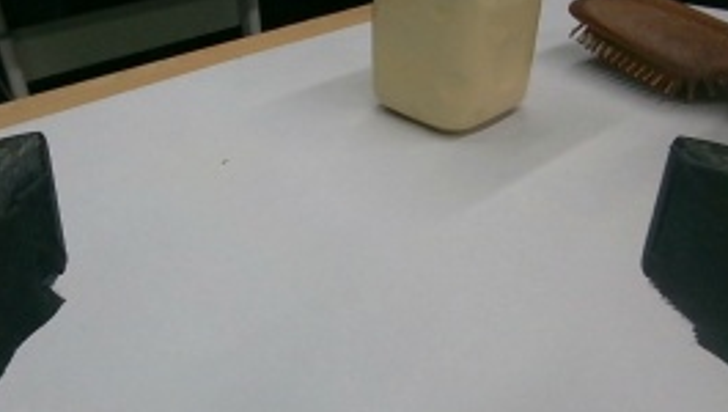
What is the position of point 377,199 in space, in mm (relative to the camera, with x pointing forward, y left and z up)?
(316, -7, 4)

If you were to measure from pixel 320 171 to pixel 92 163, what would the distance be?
139 millimetres

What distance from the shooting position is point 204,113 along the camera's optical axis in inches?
16.03

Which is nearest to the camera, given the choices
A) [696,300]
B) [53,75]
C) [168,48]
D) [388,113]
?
[696,300]

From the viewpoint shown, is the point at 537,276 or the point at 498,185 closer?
the point at 537,276

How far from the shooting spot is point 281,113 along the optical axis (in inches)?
16.00

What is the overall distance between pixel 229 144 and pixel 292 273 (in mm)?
134

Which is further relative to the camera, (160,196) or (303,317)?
(160,196)

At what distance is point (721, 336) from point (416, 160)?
267 millimetres

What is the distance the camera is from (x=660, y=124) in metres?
0.388

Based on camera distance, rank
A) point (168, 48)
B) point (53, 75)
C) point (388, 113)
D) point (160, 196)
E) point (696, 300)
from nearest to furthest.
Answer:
point (696, 300) → point (160, 196) → point (388, 113) → point (53, 75) → point (168, 48)

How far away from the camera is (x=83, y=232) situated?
28.8 cm

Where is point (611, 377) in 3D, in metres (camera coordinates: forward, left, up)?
(0.221, -0.087, -0.061)

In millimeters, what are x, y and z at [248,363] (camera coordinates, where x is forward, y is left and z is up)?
(222, 43, -59)

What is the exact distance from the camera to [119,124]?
0.391m

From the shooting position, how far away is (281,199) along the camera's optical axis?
316 millimetres

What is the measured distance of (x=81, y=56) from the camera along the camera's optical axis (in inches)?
64.65

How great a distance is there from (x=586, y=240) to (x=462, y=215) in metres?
0.058

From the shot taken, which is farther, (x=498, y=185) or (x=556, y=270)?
(x=498, y=185)

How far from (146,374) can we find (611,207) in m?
0.233

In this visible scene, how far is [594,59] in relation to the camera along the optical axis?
1.579ft

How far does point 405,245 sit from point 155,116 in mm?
218

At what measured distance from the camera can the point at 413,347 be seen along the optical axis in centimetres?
23.1
